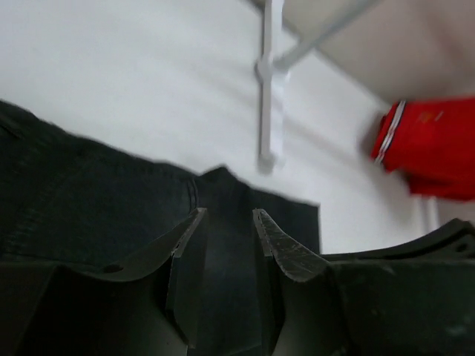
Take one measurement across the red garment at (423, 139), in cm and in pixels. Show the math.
Real size ≈ 21.6 cm
Edges: (423, 101), (423, 194)
Size in the image = 194 − 101 = 93 px
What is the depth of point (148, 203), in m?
0.309
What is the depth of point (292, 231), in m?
0.401
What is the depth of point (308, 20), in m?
0.610
